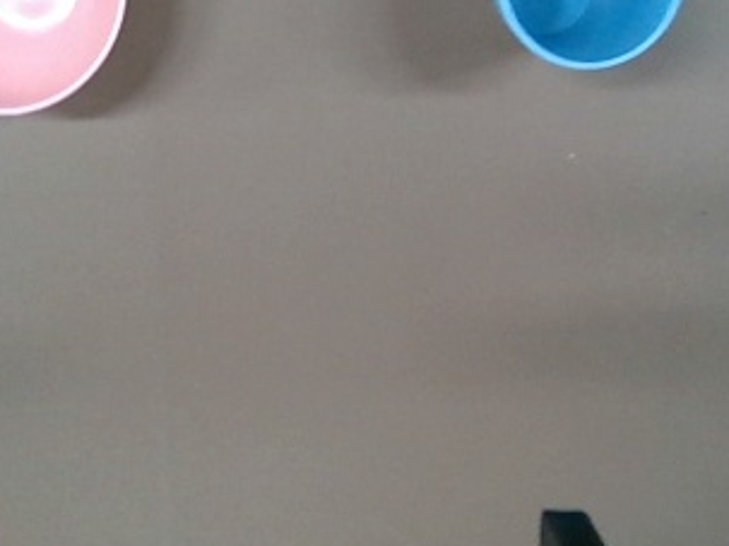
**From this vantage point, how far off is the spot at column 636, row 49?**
~16.4 inches

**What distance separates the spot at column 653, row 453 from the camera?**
~22.8 inches

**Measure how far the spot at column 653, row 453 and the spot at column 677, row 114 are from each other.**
~8.1 inches

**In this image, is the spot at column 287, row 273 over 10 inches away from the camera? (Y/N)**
Y

